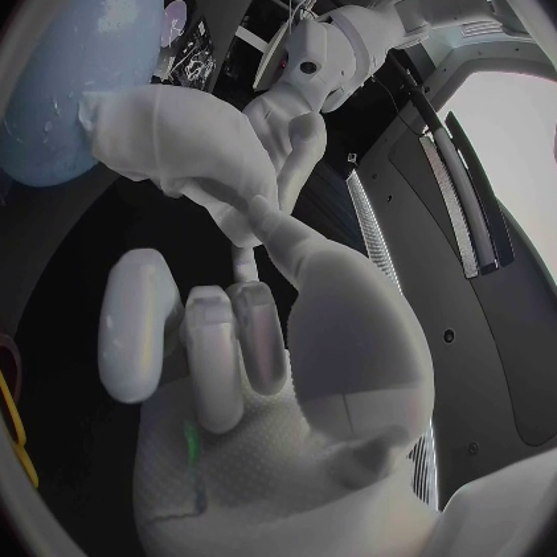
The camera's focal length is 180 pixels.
the spot at (414, 233) depth (from camera): 132 cm
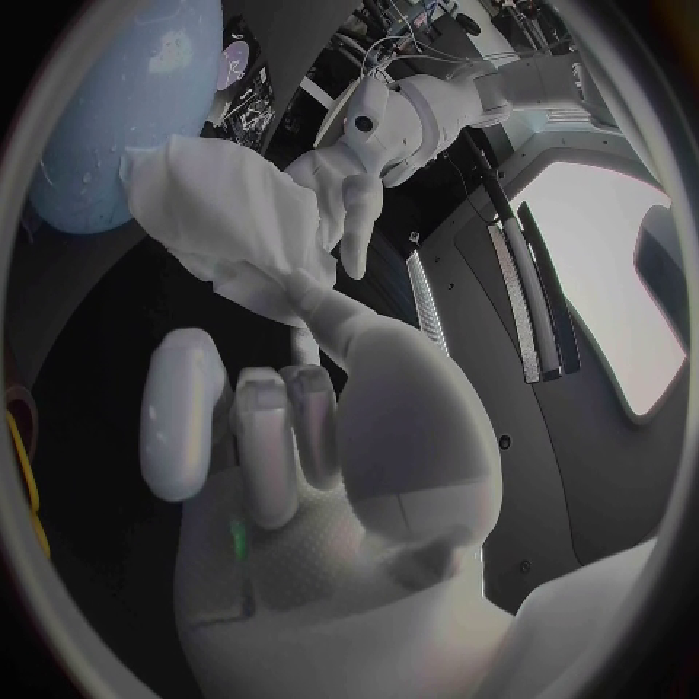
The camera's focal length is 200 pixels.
the spot at (501, 255) depth (from camera): 40 cm
